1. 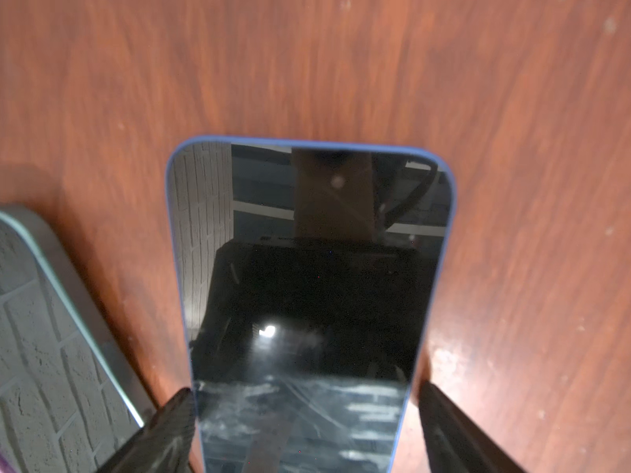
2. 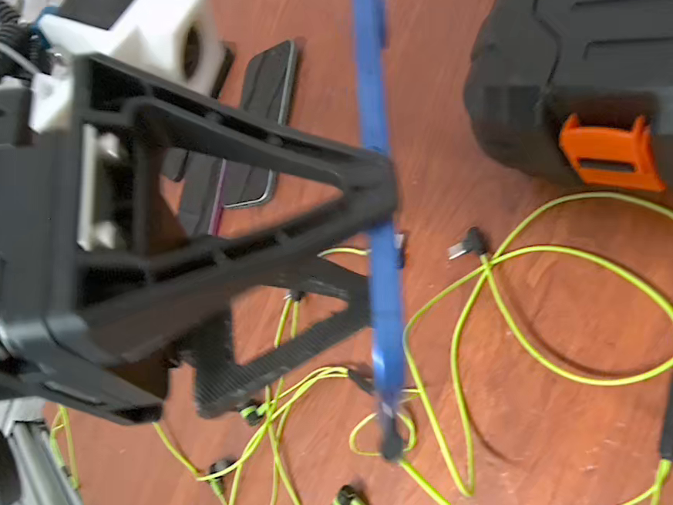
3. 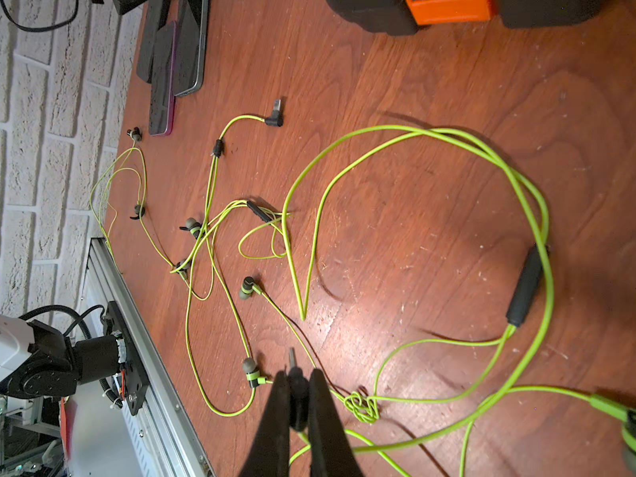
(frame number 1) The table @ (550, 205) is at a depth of 2.9in.
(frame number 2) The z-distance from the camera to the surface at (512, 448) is 9.9in.
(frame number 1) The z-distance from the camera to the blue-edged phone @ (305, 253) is 2.9in.
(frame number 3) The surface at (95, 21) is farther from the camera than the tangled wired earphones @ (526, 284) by 12.8in.
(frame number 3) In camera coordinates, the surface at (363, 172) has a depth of 7.2in.
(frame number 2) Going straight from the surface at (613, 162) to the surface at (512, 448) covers 5.4in.
